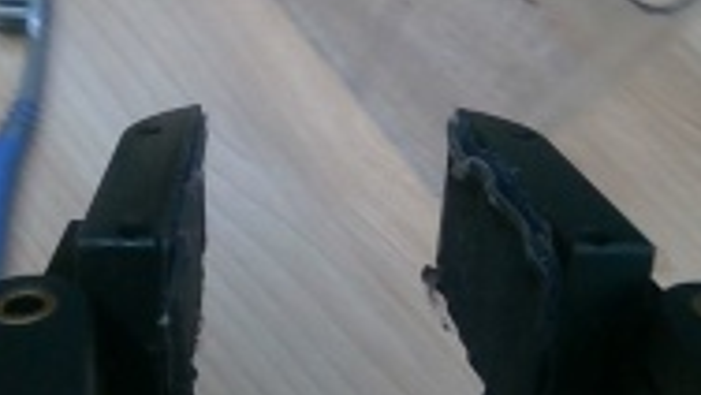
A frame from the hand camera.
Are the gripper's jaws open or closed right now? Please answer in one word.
Open

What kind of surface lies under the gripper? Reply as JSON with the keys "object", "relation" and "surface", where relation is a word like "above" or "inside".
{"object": "gripper", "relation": "above", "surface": "wood-grain surface"}

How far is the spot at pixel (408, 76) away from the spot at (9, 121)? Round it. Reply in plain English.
The distance from the spot at pixel (408, 76) to the spot at (9, 121) is 12 centimetres.

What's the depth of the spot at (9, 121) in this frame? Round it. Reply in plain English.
The spot at (9, 121) has a depth from the camera of 22 centimetres.

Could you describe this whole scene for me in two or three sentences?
Two black gripper fingers reach in from the bottom of the view, with nothing held between them and ragged, peeling material along their inner faces. Behind them is a pale wood-grain surface, with a greyer area towards the top. A blurry blue and silvery object runs along the left edge, and part of a dark, curved object shows at the top right.

